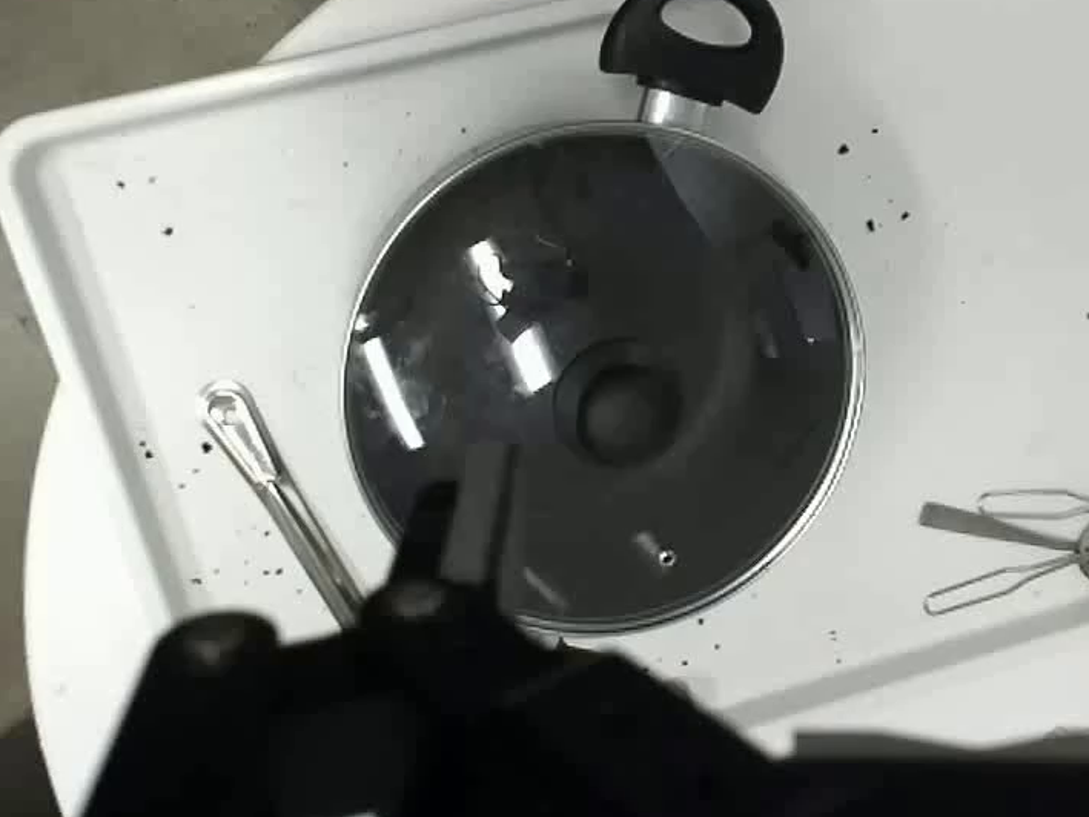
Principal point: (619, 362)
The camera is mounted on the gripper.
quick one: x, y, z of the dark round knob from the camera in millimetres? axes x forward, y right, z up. (522, 8, -19)
